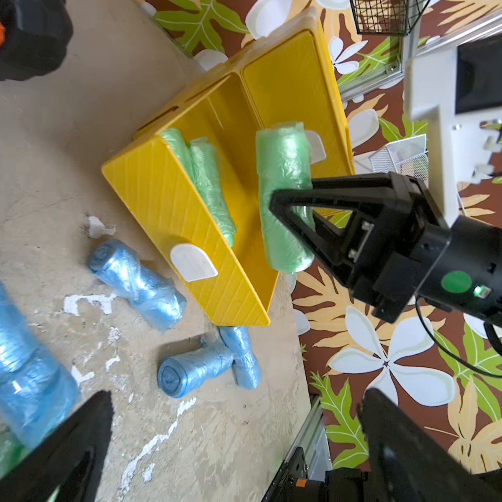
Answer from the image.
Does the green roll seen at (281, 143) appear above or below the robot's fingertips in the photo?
above

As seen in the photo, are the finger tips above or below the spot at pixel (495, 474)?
above

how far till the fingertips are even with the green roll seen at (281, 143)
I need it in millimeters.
140

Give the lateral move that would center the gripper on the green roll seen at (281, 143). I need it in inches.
1.1 to the right

